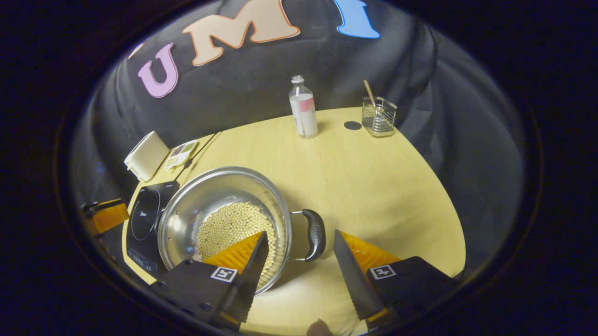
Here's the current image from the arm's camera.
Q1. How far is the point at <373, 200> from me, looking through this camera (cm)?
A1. About 24.9 centimetres.

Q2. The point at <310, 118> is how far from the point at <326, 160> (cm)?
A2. I'd say 13.5 centimetres.

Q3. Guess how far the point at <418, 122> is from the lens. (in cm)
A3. Roughly 50.0 centimetres.

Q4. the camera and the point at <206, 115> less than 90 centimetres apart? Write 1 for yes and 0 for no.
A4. 1

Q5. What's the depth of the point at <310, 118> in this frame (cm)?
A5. Roughly 37.1 centimetres.

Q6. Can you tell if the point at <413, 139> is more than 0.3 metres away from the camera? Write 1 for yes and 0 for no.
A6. 1

